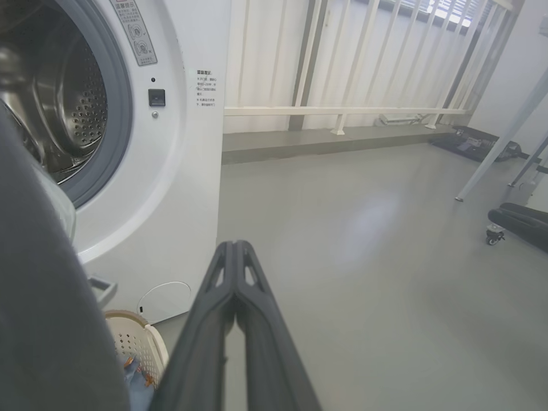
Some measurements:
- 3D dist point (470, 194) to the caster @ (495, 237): 40.3 centimetres.
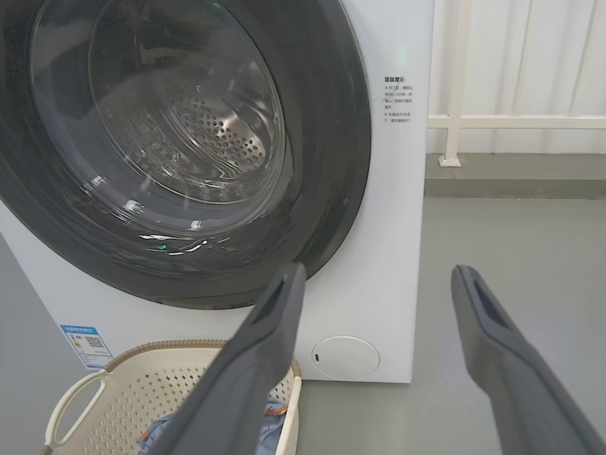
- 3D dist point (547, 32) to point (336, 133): 101.5 centimetres.
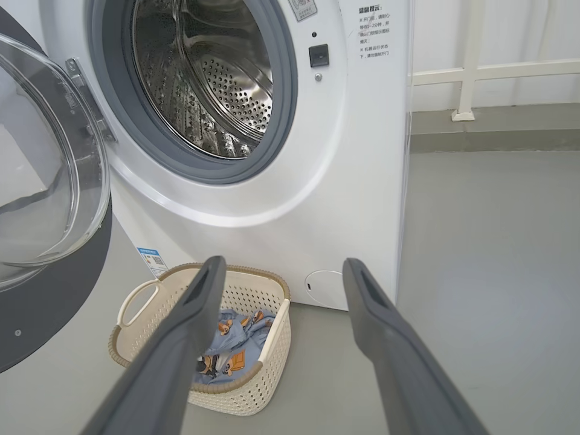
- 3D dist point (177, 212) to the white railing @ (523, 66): 106.5 centimetres.
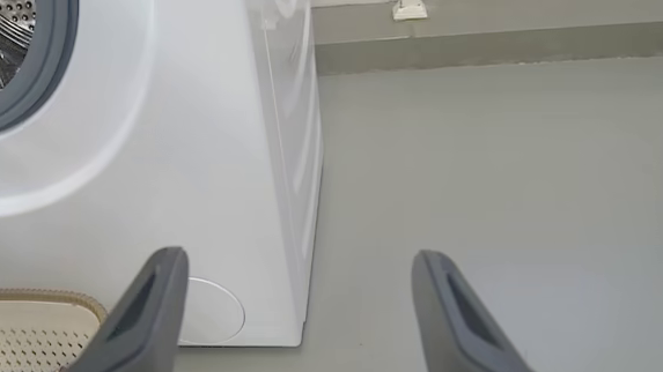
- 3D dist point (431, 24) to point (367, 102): 22.6 centimetres.
